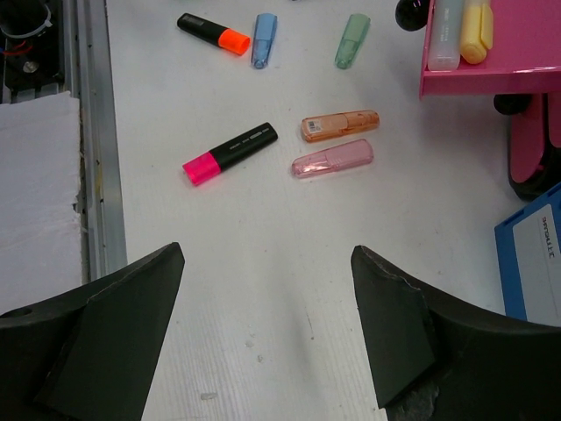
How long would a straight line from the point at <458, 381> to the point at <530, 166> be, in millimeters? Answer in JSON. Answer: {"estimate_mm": 316}
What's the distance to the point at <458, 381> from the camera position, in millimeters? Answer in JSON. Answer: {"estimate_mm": 62}
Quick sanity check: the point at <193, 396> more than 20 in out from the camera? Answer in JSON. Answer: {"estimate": false}
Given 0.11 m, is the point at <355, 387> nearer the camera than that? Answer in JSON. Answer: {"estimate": false}
